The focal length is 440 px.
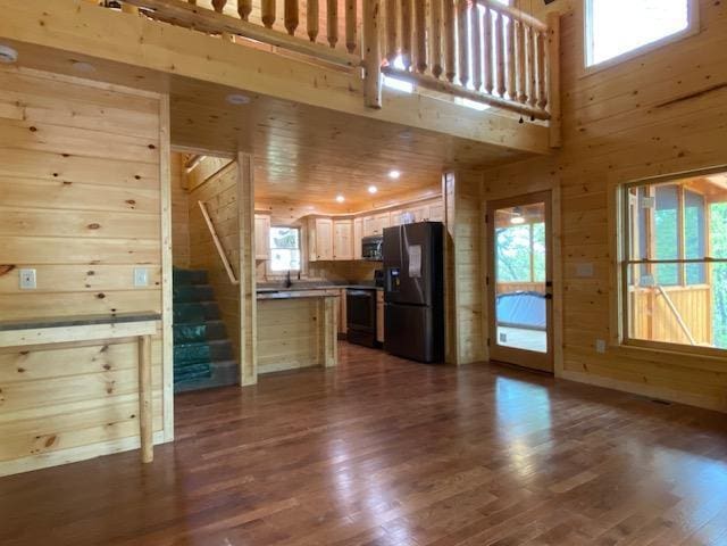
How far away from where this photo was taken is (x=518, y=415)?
3480 mm

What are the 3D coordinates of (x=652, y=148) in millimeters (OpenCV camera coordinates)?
(2524, -1086, 3881)

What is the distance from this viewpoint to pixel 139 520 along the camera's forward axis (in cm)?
210

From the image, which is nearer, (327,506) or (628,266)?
(327,506)

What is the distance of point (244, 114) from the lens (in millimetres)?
3422

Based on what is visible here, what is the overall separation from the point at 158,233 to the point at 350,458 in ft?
6.44

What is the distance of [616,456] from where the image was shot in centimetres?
272

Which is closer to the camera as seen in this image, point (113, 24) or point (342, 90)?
point (113, 24)

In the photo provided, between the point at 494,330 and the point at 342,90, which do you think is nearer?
the point at 342,90

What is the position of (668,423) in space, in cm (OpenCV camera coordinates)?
(225, 111, 328)

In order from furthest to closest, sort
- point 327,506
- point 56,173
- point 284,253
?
point 284,253, point 56,173, point 327,506

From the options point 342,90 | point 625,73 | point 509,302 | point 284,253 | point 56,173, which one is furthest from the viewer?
point 284,253

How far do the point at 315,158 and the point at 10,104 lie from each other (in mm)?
2759

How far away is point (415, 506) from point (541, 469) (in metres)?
0.86

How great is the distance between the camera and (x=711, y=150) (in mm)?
3518

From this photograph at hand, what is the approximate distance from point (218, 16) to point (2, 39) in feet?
3.75

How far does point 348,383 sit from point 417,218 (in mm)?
3063

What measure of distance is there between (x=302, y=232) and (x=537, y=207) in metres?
4.44

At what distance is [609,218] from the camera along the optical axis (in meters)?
4.19

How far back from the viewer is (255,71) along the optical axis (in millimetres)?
2930

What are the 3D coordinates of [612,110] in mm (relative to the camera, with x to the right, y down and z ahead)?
(2349, -1525, 4188)

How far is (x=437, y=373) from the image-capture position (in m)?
4.92

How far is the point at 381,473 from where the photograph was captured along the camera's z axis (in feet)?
8.29
